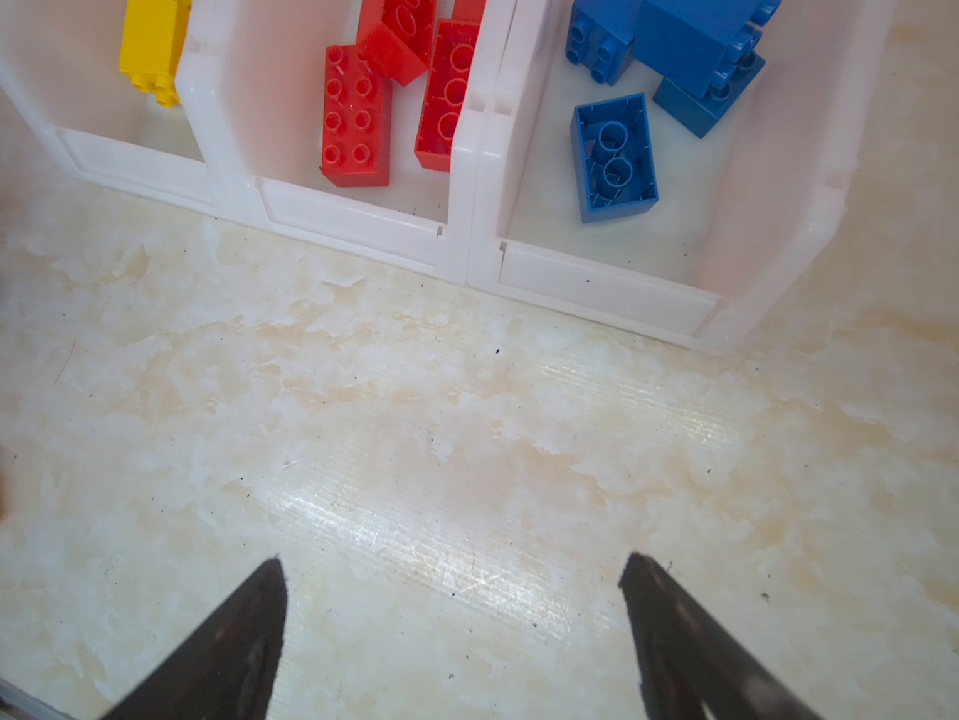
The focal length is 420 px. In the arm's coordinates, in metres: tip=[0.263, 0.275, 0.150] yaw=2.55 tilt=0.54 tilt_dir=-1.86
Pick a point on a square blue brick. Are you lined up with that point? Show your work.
Square blue brick: at (697, 113)
Where the gripper would land: (493, 452)
Gap right in the picture ≈ 0.100 m
Gap up in the picture ≈ 0.155 m
Picture right, in the arm's axes = (cos(yaw), sin(yaw)) = (cos(2.55), sin(2.55)) = (-0.830, 0.558)
Picture up, in the arm's axes = (-sin(yaw), cos(yaw)) = (-0.558, -0.830)
Move = gap right × picture right + gap up × picture up = 0.100 × (-0.830, 0.558) + 0.155 × (-0.558, -0.830) = (-0.169, -0.073) m
Goal = tip + move = (0.263, 0.275) + (-0.169, -0.073) = (0.094, 0.202) m
Distance to move = √((-0.169)² + (-0.073)²) = 0.184 m
Lined up (within 0.02 m)? 0.184 ≥ 0.02, so no
